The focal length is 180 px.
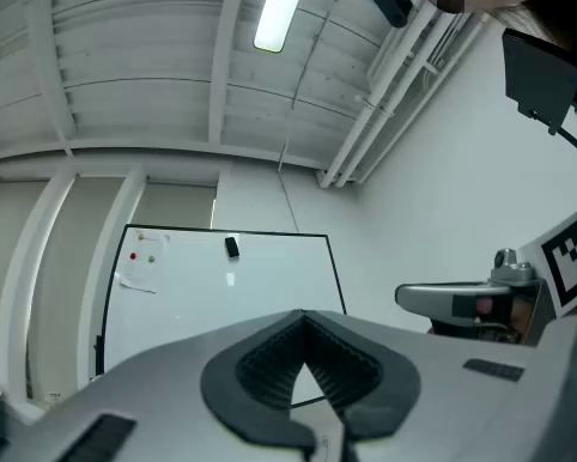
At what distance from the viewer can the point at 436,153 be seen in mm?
1124

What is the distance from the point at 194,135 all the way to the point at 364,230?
1.949 m

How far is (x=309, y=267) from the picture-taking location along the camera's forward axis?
3.376 feet

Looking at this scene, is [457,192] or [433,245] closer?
[457,192]

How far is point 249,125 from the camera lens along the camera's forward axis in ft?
5.266

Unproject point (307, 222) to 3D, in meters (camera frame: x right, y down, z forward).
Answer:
(0.166, -0.081, 1.617)

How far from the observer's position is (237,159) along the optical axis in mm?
1793

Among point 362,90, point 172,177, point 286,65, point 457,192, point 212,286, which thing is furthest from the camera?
point 172,177

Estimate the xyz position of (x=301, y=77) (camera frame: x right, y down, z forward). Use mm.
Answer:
(83, -1300, 1247)

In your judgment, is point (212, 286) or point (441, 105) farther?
point (441, 105)

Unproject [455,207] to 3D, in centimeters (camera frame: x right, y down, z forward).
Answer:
(121.7, -16.8, 101.2)

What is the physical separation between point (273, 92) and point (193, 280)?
62.07 inches

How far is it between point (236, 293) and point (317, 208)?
3.892 feet

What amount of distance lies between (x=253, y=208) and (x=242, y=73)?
1.148 metres

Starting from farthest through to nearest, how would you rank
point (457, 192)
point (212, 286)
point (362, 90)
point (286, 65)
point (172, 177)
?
1. point (172, 177)
2. point (362, 90)
3. point (286, 65)
4. point (457, 192)
5. point (212, 286)

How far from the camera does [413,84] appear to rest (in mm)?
1119

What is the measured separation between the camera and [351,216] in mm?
1849

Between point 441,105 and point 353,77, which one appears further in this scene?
point 353,77

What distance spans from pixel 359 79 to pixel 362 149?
0.660 metres

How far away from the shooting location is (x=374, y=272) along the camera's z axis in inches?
60.21

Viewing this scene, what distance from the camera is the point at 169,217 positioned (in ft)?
4.801

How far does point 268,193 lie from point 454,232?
5.197 feet

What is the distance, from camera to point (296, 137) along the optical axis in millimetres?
1775
